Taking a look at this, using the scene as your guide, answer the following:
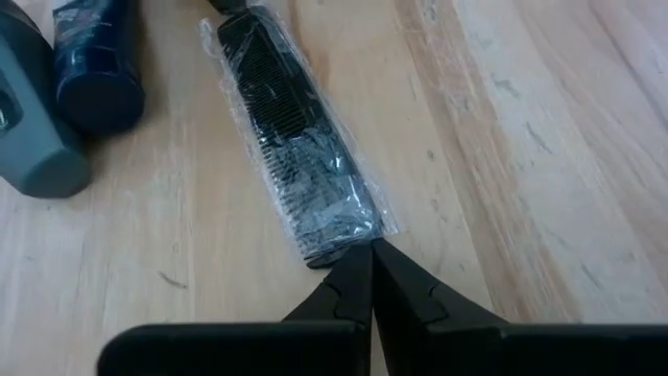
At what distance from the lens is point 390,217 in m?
0.112

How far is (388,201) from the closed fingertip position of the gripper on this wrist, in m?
0.018

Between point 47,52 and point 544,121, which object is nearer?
point 544,121

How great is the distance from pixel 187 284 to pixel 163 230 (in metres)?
0.024

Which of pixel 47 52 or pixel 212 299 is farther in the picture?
pixel 47 52

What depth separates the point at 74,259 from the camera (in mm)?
126

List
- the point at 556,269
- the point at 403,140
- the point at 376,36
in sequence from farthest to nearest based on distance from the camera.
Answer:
the point at 376,36 > the point at 403,140 > the point at 556,269

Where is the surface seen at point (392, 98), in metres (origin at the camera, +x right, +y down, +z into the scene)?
(0.021, -0.036, 0.129)

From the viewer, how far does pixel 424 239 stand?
108 millimetres

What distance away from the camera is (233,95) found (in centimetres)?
14.0

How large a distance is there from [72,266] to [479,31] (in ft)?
0.596

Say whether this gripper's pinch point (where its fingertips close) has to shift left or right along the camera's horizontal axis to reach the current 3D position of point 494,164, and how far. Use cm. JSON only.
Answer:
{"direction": "right", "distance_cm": 4.3}

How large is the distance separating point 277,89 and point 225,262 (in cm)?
6.8

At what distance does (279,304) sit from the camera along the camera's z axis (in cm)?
10.8

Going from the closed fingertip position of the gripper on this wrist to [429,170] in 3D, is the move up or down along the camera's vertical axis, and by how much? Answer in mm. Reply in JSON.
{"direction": "up", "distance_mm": 26}

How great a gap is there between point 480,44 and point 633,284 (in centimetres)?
9.6

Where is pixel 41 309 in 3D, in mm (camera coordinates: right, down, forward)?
(-106, 42, 120)

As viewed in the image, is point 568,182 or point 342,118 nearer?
point 568,182

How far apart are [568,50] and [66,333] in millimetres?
207

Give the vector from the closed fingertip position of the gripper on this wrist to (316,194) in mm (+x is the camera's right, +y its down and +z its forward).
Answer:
(-17, -18, 6)

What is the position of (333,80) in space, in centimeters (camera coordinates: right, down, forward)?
(-0.1, -4.5, 13.7)

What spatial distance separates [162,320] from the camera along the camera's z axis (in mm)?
112

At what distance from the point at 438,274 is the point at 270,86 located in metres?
0.093

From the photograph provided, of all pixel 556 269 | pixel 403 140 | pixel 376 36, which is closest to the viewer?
pixel 556 269

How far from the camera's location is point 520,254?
0.102 meters

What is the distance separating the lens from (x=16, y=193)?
14.2 cm

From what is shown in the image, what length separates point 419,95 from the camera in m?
0.128
